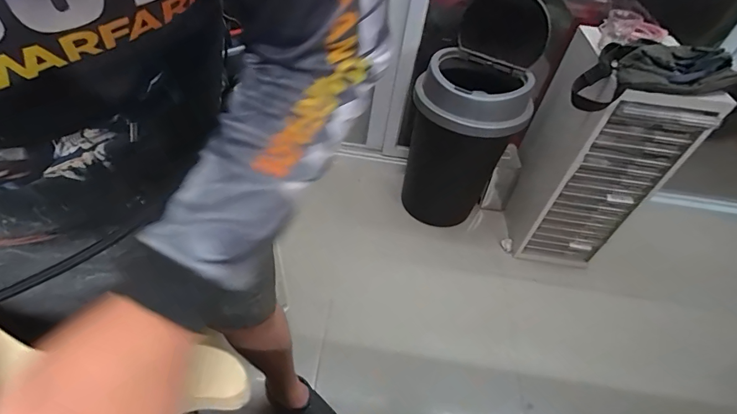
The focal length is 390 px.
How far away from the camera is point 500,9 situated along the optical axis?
4.437 feet

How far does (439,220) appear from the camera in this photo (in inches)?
63.88

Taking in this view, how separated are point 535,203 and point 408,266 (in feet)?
1.736

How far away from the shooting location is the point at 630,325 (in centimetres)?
145.2

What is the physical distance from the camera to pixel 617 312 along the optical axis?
1487mm

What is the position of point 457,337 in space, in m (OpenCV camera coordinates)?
(0.319, 0.475, 1.444)

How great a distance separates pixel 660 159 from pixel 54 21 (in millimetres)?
1469

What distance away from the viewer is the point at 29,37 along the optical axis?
6.74 inches

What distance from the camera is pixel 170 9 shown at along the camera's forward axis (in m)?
0.212

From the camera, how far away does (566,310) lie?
4.977 ft

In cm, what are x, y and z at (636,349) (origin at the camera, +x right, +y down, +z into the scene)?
(88.7, 47.8, 137.7)

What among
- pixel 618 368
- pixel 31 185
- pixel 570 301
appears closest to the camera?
pixel 31 185

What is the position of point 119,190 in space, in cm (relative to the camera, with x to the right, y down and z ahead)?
(-21.0, -1.4, 31.7)

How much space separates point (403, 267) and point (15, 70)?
4.968ft

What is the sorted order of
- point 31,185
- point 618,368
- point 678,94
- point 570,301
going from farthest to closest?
point 570,301
point 618,368
point 678,94
point 31,185

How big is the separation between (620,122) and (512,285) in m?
0.669

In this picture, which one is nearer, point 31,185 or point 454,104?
point 31,185

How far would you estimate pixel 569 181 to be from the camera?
1.347 metres

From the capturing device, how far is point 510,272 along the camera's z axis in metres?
1.560

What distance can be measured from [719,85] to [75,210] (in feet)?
4.796

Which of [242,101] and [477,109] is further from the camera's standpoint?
[477,109]

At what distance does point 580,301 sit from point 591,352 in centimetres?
21.0
